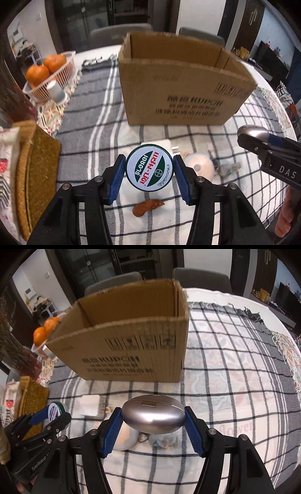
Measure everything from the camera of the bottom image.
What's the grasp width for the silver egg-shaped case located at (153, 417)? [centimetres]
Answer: 3.7 centimetres.
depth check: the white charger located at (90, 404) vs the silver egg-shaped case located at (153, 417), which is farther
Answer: The white charger.
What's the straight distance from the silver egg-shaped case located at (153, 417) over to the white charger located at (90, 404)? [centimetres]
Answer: 17.0 centimetres.
